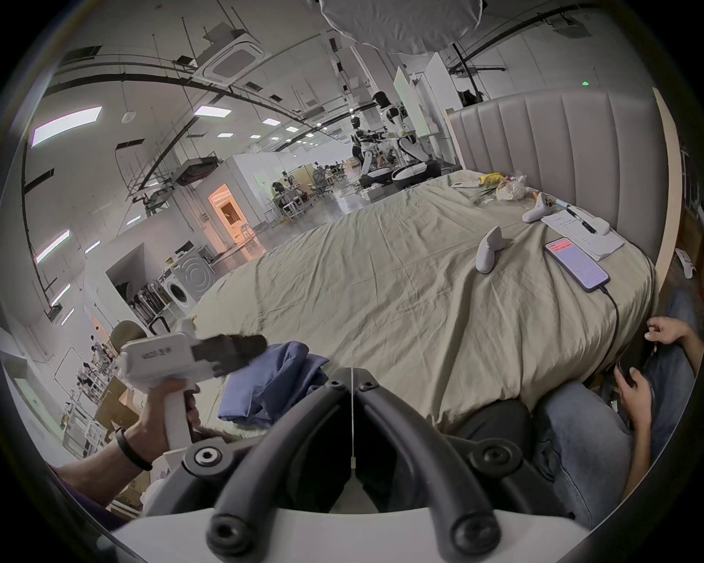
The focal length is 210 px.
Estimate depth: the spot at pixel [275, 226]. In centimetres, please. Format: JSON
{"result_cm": 604}
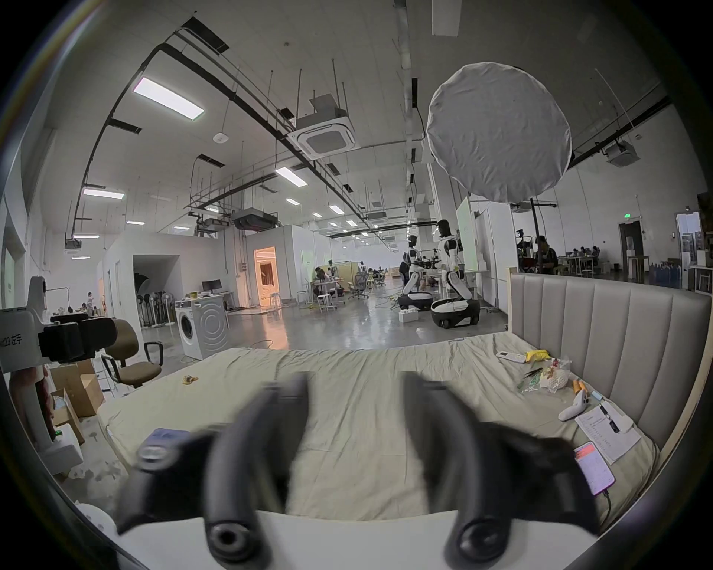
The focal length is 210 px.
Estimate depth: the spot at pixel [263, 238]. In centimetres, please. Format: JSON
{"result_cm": 781}
